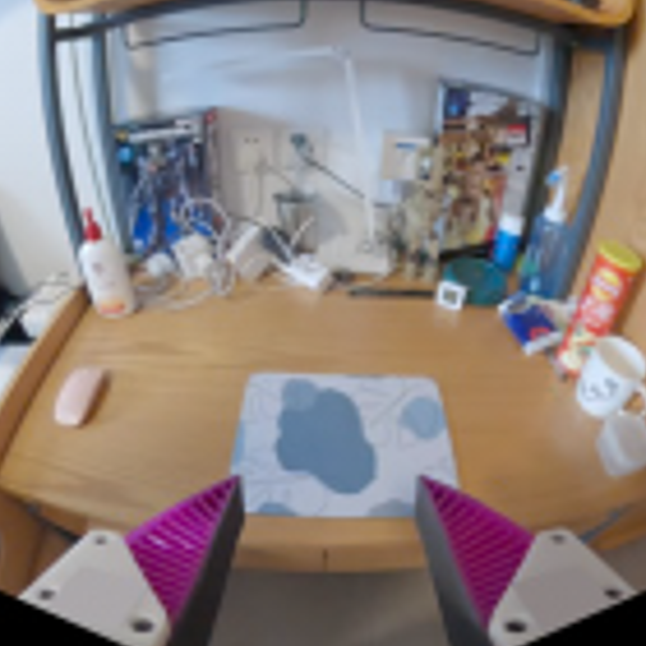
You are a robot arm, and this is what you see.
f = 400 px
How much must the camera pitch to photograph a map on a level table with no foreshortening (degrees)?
51 deg
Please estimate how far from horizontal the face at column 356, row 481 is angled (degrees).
1 deg
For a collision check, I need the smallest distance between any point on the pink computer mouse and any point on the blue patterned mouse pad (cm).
21.6cm
